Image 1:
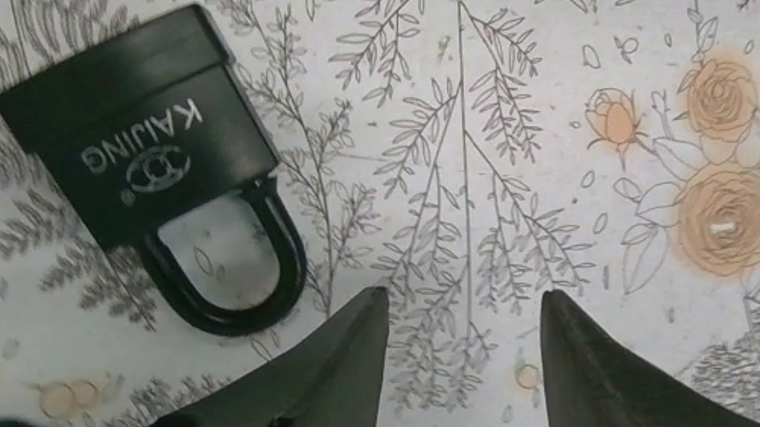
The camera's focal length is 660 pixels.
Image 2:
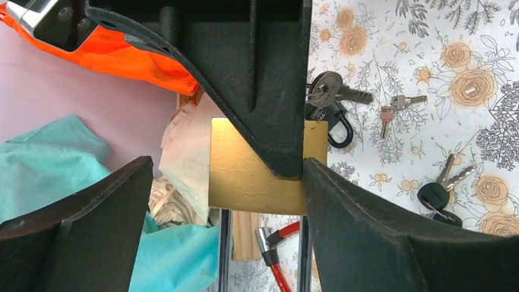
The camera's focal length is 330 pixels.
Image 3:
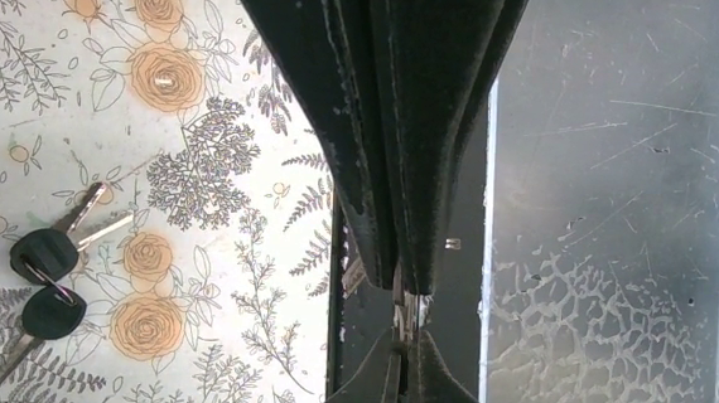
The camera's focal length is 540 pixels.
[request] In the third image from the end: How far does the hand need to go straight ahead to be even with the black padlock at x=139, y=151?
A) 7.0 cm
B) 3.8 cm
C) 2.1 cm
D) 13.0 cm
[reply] B
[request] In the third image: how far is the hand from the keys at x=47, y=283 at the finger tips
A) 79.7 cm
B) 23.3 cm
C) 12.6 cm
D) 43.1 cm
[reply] B
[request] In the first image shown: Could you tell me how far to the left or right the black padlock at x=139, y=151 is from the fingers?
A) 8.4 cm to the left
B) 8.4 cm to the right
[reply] A
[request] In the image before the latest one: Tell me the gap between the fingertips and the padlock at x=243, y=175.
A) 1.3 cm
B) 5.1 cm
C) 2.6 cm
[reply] A
